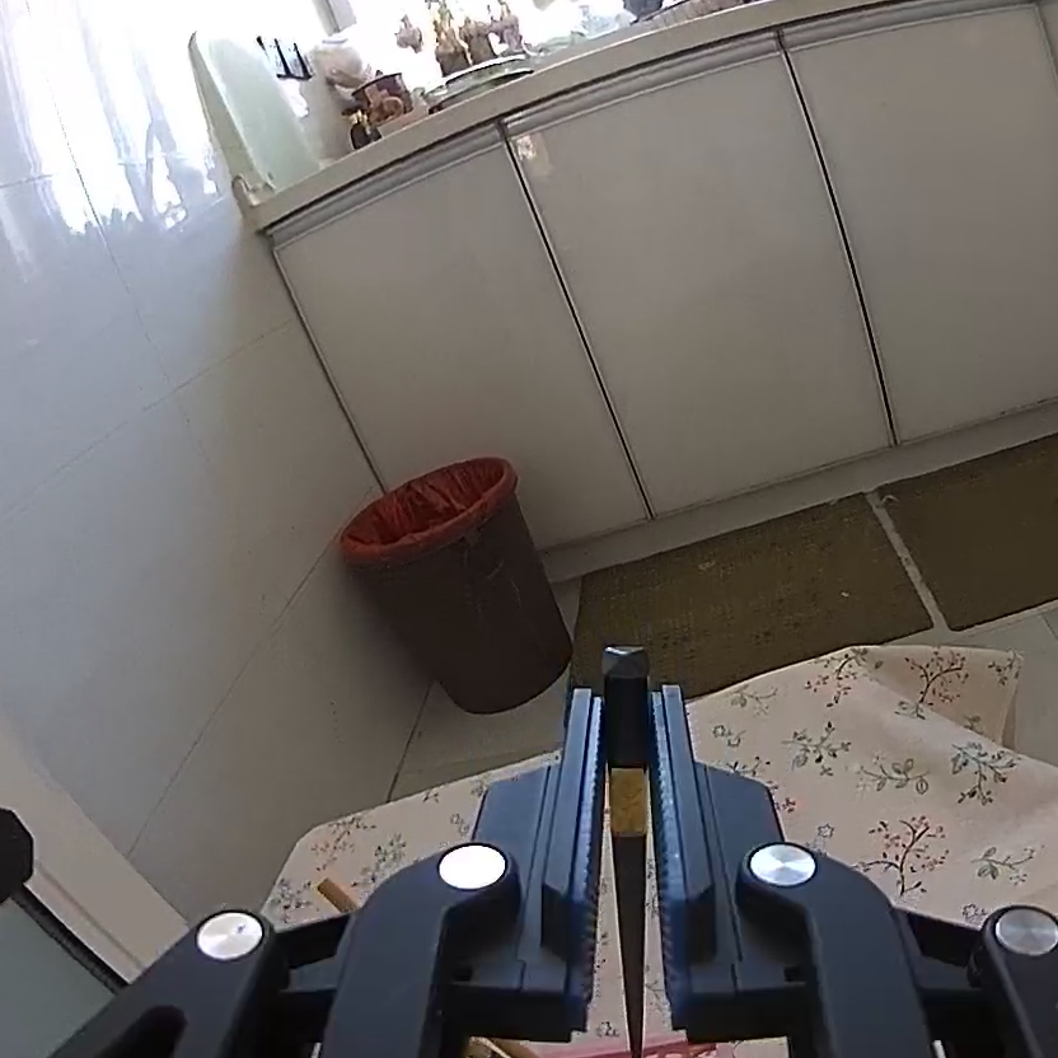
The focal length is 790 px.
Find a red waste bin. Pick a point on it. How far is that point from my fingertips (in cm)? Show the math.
Where the fingertips would meet: at (636, 739), depth ≈ 12.9 cm
Red waste bin: at (440, 551), depth ≈ 95.6 cm
Forward = object depth − fingertip depth = 95.6 − 12.9 = 82.7 cm
Right of the fingertips ≈ -23.6 cm
Down from the fingertips ≈ -0.1 cm
Distance = √(forward² + right² + down²) = √(82.7² + (-23.6)² + (-0.1)²) = 86.0 cm
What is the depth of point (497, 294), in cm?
108.0
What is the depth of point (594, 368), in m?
1.131
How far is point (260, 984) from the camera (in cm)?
5.9
